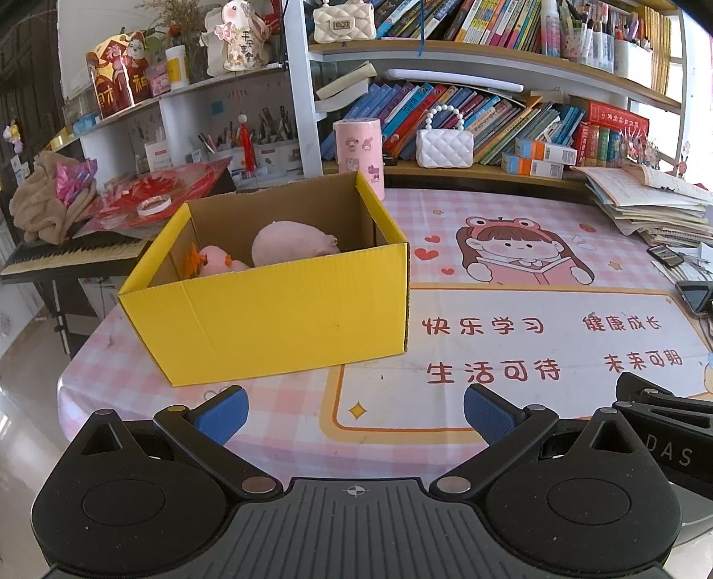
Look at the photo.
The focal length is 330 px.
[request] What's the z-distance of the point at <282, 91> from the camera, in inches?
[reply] 32.2
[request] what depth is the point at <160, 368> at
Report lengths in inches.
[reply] 10.8
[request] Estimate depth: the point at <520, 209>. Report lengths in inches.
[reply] 23.0
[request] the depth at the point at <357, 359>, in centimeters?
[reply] 30.8
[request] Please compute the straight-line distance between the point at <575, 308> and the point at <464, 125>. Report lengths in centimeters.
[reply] 51.4
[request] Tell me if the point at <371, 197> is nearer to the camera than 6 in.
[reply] No.
